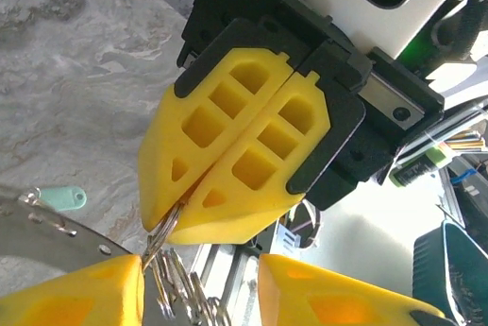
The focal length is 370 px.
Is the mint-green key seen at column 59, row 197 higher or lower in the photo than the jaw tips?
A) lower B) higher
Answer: B) higher
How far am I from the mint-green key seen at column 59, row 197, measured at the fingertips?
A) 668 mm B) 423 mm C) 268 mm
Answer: C) 268 mm
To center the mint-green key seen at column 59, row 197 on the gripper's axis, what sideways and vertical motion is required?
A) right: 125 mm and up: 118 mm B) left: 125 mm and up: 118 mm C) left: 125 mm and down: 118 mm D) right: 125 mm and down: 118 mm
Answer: C) left: 125 mm and down: 118 mm
